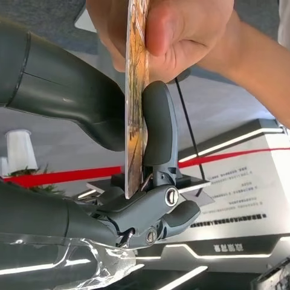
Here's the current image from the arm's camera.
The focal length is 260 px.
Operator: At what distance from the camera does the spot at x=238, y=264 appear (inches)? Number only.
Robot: 232.4
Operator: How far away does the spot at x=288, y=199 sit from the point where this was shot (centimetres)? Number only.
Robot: 529.0
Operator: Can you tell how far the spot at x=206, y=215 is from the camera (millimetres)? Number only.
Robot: 6409
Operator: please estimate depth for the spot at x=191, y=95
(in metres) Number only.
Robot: 3.135
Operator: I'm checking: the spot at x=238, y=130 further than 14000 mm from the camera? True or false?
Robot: false
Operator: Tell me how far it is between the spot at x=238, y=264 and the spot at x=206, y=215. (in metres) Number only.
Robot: 1.266
